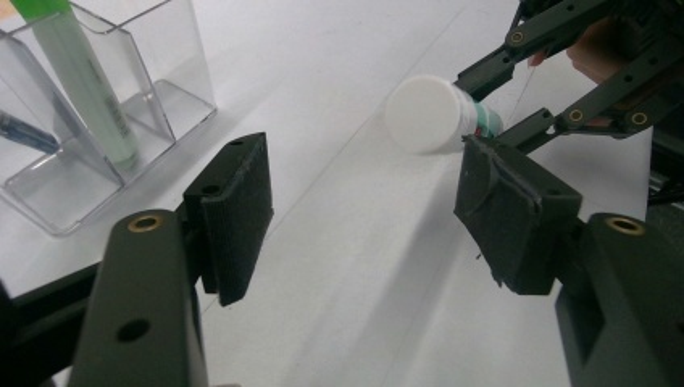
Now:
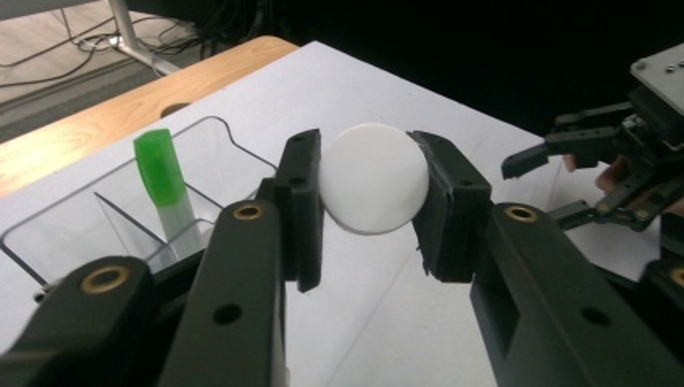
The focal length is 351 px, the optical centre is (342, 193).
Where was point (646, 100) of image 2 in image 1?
moved
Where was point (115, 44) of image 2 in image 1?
out of view
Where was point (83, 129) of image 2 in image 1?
out of view
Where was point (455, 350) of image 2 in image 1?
[414, 206]
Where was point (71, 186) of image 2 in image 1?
out of view
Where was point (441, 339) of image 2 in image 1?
[398, 196]
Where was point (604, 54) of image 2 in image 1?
out of view
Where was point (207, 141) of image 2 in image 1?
out of view
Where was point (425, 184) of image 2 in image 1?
moved
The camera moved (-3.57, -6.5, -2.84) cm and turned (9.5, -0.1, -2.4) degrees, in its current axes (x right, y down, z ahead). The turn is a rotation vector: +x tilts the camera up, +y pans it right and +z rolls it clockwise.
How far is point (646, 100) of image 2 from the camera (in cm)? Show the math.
Match in image 1: it moved, so can't triangulate
Depth by eye ≈ 24.7 cm
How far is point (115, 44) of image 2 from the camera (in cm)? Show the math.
Match in image 1: out of view, so can't triangulate
Depth by eye ≈ 163.9 cm
